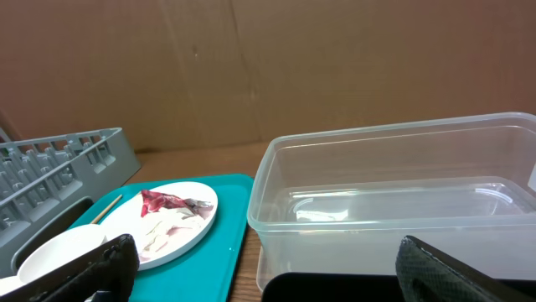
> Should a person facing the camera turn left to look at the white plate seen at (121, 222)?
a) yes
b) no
b
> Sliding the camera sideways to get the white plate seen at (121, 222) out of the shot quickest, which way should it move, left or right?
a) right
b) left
a
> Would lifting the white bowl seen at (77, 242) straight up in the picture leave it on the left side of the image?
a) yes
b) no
a
